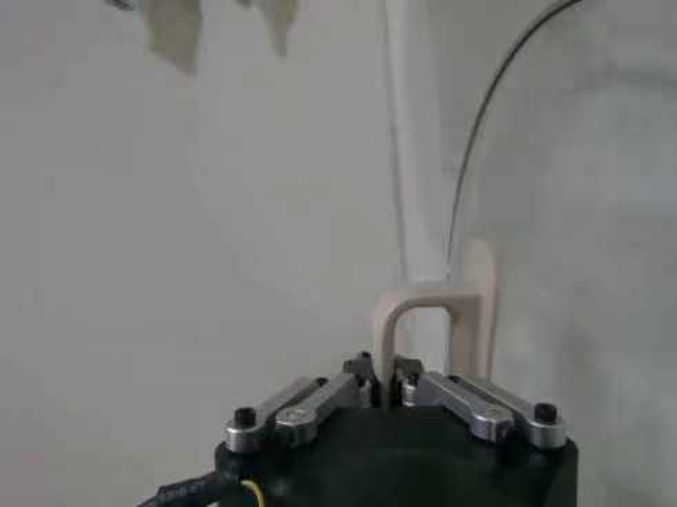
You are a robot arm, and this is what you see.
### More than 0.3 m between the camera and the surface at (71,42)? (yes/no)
yes

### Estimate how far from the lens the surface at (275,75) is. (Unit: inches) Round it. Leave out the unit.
22

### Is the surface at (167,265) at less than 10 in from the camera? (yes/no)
no

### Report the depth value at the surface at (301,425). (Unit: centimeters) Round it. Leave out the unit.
16

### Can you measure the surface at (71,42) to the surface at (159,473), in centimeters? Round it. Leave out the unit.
57

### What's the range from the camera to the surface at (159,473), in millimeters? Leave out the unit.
647

